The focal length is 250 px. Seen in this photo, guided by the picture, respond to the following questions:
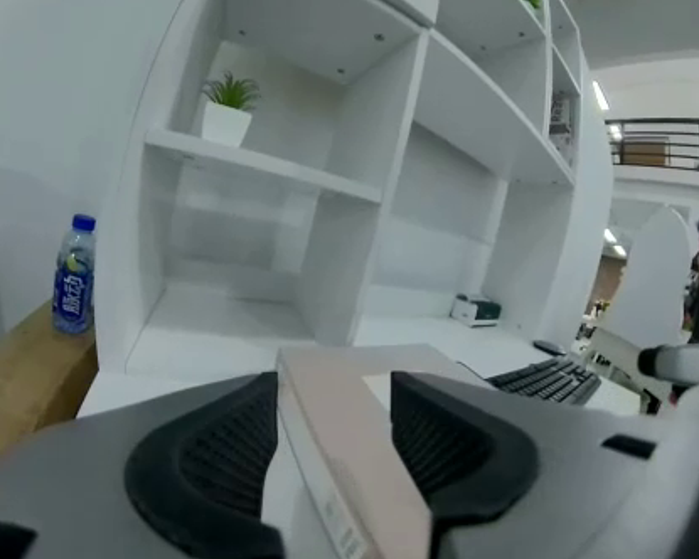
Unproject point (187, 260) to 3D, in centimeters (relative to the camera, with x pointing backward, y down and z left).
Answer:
(-42.2, -3.1, 30.1)

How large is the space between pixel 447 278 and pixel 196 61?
2.779 feet

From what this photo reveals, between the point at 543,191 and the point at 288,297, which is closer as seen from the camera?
the point at 288,297

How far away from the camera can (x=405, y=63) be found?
26.6 centimetres

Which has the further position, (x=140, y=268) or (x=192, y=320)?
(x=192, y=320)

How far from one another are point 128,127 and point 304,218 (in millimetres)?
429

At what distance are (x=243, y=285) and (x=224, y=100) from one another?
0.346 metres

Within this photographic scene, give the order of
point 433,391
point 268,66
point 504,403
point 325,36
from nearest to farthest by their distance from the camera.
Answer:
point 504,403 < point 433,391 < point 325,36 < point 268,66

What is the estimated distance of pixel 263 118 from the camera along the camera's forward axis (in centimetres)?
42.6

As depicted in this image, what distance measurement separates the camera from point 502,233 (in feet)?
2.716

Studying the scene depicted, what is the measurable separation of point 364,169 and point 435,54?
22.1 centimetres

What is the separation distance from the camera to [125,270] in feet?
0.658

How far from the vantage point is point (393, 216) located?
0.657 meters

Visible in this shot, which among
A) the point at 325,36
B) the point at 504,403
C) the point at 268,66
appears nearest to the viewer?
the point at 504,403

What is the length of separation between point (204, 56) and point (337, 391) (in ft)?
1.500

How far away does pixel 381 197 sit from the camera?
289 mm

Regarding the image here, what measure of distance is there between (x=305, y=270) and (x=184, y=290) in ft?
0.774

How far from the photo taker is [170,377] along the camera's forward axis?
0.239 m

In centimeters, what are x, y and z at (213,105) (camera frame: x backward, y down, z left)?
(-20.4, -17.7, 14.1)

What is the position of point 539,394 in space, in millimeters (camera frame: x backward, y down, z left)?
(-358, 199, -316)

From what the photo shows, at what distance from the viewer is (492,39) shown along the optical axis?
467 millimetres

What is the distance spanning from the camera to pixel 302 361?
0.266 meters
